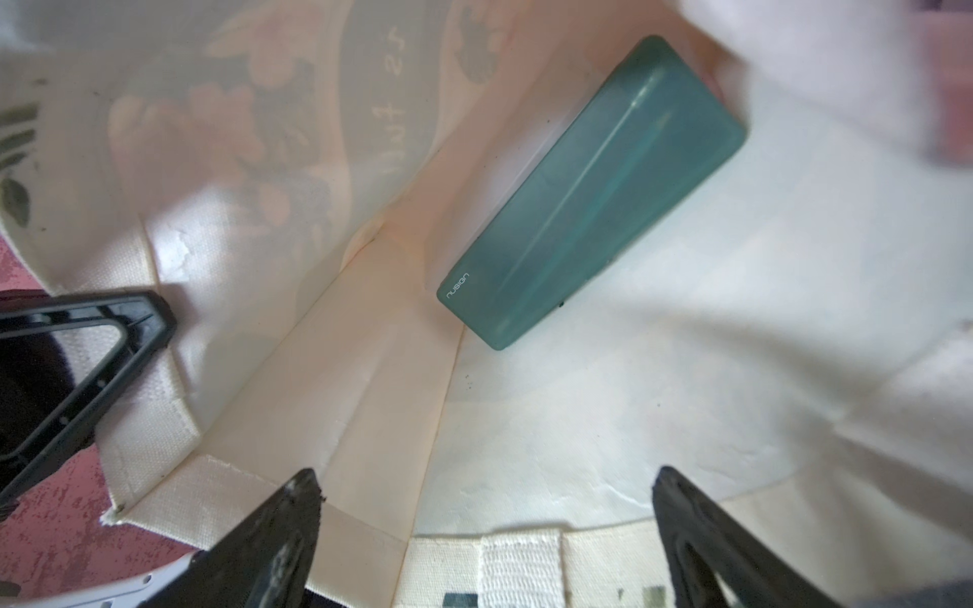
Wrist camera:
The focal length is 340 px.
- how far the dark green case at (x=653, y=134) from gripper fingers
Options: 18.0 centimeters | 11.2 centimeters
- 18.0 centimeters
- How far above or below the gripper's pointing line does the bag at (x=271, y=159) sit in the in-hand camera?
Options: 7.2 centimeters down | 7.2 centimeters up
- 7.2 centimeters up
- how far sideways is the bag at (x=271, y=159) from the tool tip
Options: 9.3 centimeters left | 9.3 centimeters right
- 9.3 centimeters left
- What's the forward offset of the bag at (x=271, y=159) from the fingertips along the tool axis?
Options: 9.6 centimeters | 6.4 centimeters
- 9.6 centimeters
